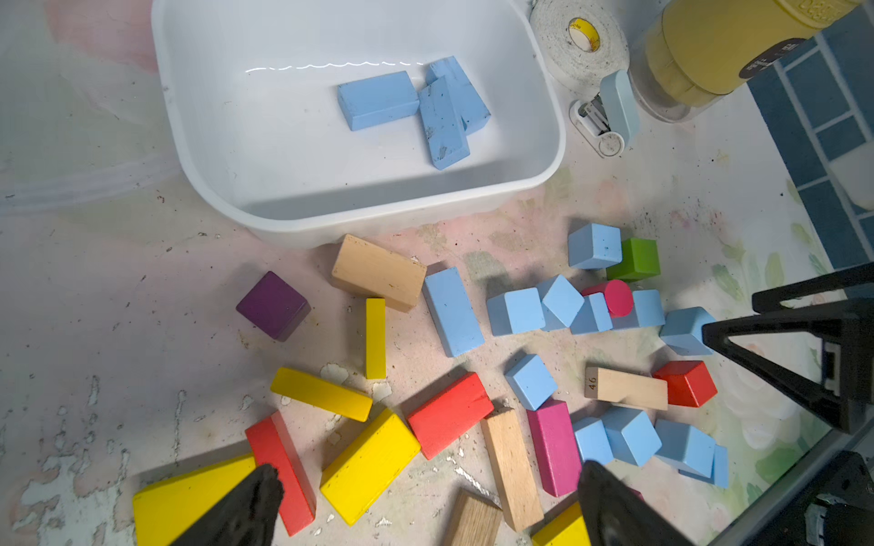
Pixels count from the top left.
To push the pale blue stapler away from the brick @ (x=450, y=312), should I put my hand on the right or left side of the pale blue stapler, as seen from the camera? left
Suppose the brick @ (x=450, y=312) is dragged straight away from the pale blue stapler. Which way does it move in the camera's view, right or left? left
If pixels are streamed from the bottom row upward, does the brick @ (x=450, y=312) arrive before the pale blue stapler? yes
